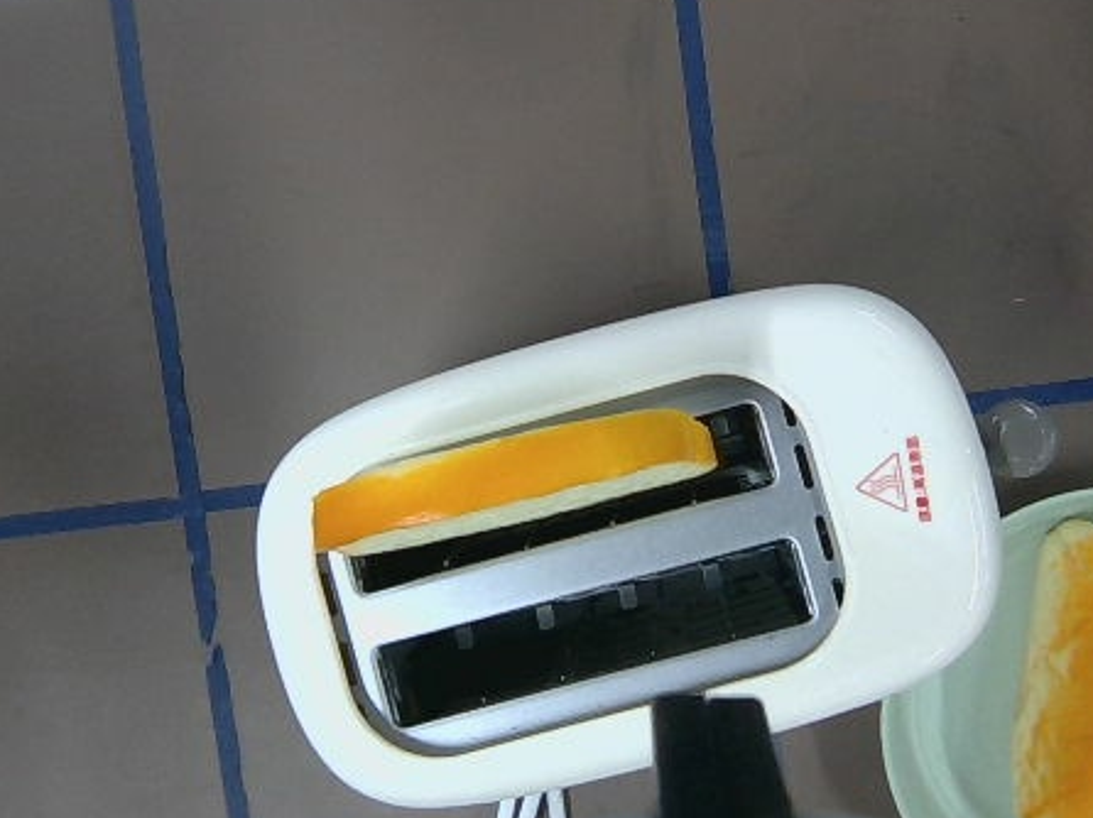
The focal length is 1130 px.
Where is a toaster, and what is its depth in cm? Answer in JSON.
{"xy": [484, 667], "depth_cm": 36.2}
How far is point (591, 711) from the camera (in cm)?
33.6
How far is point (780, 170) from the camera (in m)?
0.489
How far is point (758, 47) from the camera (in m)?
0.486
